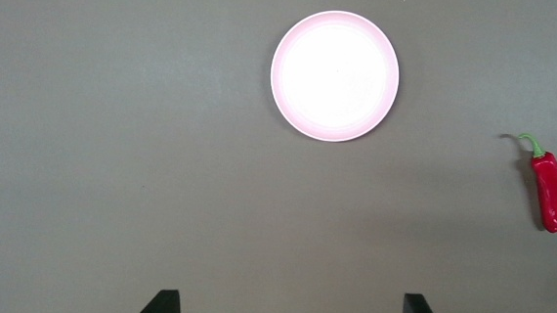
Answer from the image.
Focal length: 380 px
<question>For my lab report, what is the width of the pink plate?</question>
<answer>approximately 19.9 centimeters</answer>
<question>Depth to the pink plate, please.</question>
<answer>approximately 60.1 centimeters</answer>
